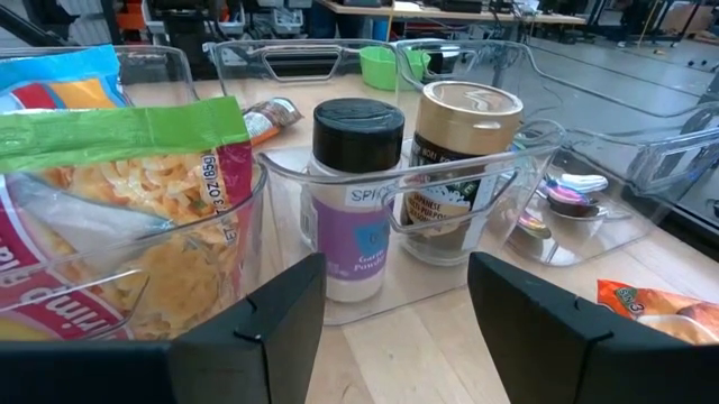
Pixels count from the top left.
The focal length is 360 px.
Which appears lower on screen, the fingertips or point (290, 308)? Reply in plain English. Point (290, 308) is lower in the 2D image.
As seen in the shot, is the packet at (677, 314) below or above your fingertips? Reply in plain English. In the shot, the packet at (677, 314) is below the fingertips.
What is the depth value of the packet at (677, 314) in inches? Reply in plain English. 6.9 inches from the camera.
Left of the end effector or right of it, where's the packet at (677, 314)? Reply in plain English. Right, I think.
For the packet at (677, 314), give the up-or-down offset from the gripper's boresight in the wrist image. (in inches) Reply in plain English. Shift 2.3 inches down to line up.
